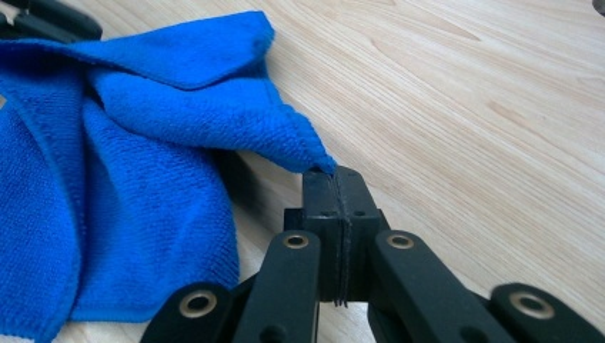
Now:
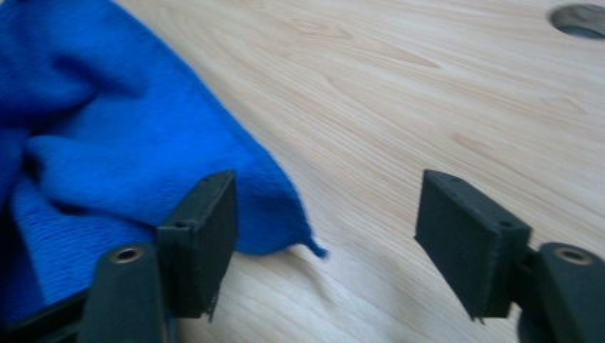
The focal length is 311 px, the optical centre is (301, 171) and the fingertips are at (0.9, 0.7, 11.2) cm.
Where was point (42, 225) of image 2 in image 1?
[119, 139]
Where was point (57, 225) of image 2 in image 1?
[133, 140]
